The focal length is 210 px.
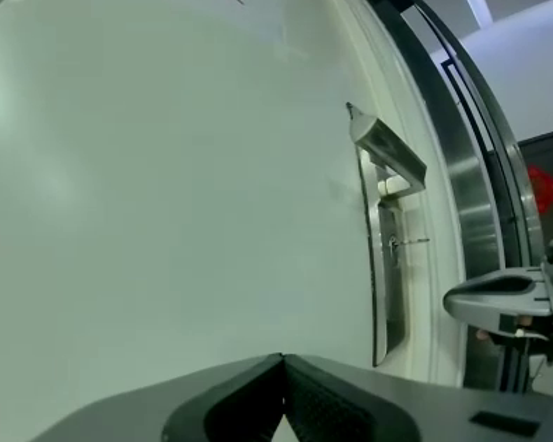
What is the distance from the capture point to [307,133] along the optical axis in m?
0.209

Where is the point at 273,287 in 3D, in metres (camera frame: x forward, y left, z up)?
(0.146, 0.002, -0.048)

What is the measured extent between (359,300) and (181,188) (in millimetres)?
186

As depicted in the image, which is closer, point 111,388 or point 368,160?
point 111,388

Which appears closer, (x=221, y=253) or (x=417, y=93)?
(x=221, y=253)

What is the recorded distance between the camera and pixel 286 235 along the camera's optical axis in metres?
0.164

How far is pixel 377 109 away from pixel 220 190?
1.102ft

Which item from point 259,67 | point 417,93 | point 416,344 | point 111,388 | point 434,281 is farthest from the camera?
point 417,93

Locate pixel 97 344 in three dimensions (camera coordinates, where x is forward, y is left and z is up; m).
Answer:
(0.081, 0.096, -0.062)

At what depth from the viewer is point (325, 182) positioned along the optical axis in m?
0.205

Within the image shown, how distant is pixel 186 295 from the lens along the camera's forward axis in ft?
0.375

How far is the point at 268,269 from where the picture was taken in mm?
148

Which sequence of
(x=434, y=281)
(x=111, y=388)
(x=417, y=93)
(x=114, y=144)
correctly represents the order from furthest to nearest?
(x=417, y=93) → (x=434, y=281) → (x=114, y=144) → (x=111, y=388)

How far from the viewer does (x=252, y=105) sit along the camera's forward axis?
17.9 cm

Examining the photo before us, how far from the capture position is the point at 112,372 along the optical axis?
8.0cm

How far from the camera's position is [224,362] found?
0.373 ft

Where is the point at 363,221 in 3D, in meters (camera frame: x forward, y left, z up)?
(0.225, -0.097, 0.000)

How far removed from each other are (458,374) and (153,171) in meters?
0.466

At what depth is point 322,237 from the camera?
0.185m

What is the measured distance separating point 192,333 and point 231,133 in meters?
0.145

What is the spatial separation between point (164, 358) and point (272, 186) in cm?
14.0

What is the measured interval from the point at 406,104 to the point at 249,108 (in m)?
0.323

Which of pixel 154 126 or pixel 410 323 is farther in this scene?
pixel 410 323
